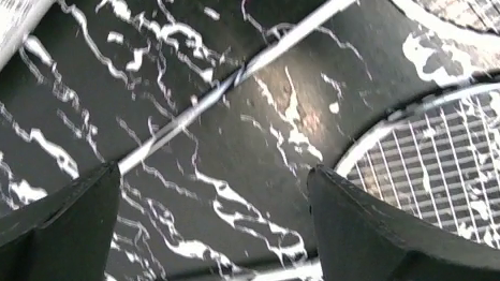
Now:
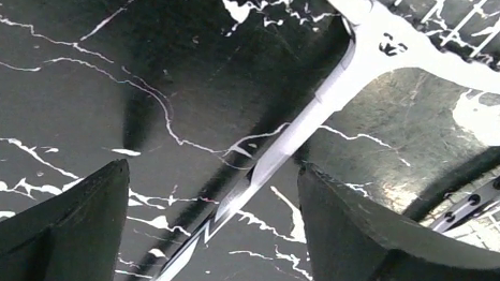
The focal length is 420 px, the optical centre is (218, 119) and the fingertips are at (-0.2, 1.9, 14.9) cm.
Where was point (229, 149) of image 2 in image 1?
[270, 29]
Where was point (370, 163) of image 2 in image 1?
[348, 68]
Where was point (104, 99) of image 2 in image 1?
out of view
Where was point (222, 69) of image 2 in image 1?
out of view
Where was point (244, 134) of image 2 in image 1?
[282, 21]
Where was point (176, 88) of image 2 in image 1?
out of view
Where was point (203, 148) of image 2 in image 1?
[256, 25]
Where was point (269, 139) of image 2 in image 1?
[294, 28]
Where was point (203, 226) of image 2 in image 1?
[230, 82]
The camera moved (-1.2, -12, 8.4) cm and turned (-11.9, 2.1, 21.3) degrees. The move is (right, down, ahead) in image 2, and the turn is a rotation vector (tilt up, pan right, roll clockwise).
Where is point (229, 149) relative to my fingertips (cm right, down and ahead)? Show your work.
Match in image 1: (270, 29)
Lens distortion: small
Corrected for the turn = (270, 29) rotated by (11.9, -2.1, -21.3) degrees = (202, -77)
Shift in y = -77 - 149 = -226 px
Pixels from centre = -77 - 119 = -196 px
Depth = (focal length * move down - pixels from centre * move ahead) / shift = (420 * (-12) - (-196) * 8.4) / (-226) = (-5040 - (-1646.4)) / (-226) = -3393.6 / (-226) = 15.0 cm
Right of the camera = (x - centre x) * depth / focal length = (229 - 218) * 15.0 / 420 = 0.4 cm
Down from the camera = (y - centre y) * depth / focal length = (149 - 119) * 15.0 / 420 = 1.1 cm
Offset = (right, down, depth) - fingertips = (0.4, 1.1, 15.0) - (-0.2, 1.9, 14.9) = (0.6, -0.8, 0.1) cm
Between the fingers? maybe
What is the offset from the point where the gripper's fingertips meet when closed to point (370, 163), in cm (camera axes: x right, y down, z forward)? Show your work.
Match in image 1: (348, 68)
Lens distortion: small
Corrected for the turn = (348, 68) rotated by (11.9, -2.1, -21.3) degrees = (294, -65)
Shift in y = -65 - 163 = -228 px
Pixels from centre = -65 - 119 = -184 px
Depth = (focal length * move down - pixels from centre * move ahead) / shift = (420 * (-12) - (-184) * 8.4) / (-228) = (-5040 - (-1545.6)) / (-228) = -3494.4 / (-228) = 15.3 cm
Right of the camera = (x - centre x) * depth / focal length = (370 - 218) * 15.3 / 420 = 5.5 cm
Down from the camera = (y - centre y) * depth / focal length = (163 - 119) * 15.3 / 420 = 1.6 cm
Offset = (right, down, depth) - fingertips = (5.5, 1.6, 15.3) - (-0.2, 1.9, 14.9) = (5.7, -0.3, 0.4) cm
Between the fingers? no
